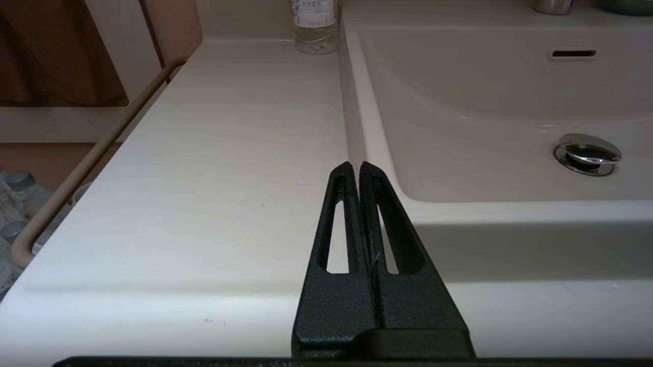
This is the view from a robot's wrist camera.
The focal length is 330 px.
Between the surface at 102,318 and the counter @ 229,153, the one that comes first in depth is the surface at 102,318.
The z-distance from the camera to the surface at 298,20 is forty-eight centimetres.
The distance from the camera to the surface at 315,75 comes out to forty-five centimetres.
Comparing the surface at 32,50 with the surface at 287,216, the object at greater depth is the surface at 32,50.
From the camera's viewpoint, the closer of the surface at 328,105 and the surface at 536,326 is the surface at 536,326.
